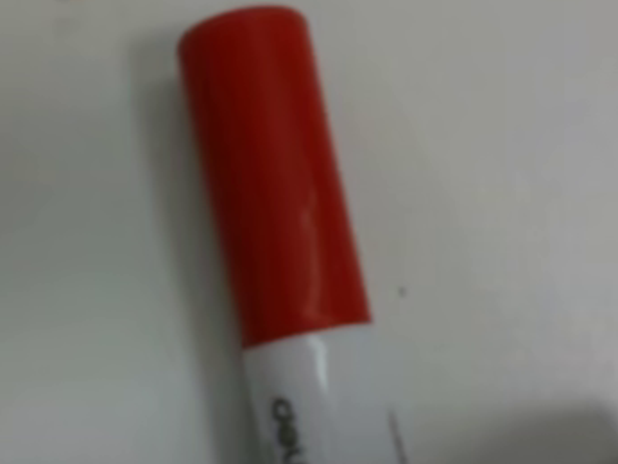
1. Where in the image do you see the marker pen, and how far from the camera (in centimeters)?
(296, 364), 11.7cm
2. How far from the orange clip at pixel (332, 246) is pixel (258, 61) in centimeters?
not in this picture
